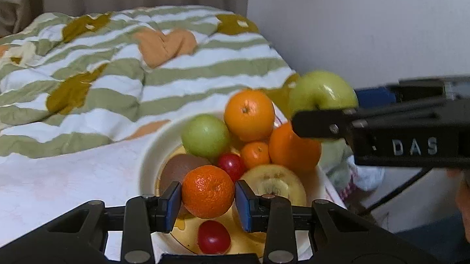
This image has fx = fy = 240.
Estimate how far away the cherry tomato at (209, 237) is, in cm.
21.1
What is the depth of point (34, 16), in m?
0.916
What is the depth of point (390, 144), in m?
0.079
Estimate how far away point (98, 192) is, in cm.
24.7
